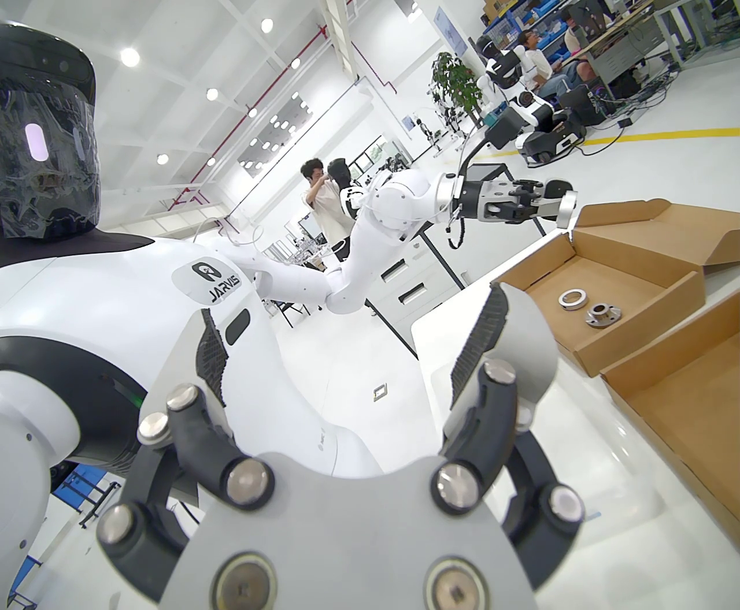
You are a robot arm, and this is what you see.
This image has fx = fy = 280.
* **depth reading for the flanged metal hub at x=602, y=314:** 47.3 cm
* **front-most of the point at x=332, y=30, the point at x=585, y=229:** the point at x=585, y=229
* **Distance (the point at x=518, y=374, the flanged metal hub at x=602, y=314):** 55.8 cm
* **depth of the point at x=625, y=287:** 49.9 cm
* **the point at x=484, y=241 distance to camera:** 110.9 cm
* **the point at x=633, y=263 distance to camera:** 49.2 cm
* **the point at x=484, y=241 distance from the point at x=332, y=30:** 555.5 cm
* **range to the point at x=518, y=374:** 7.6 cm
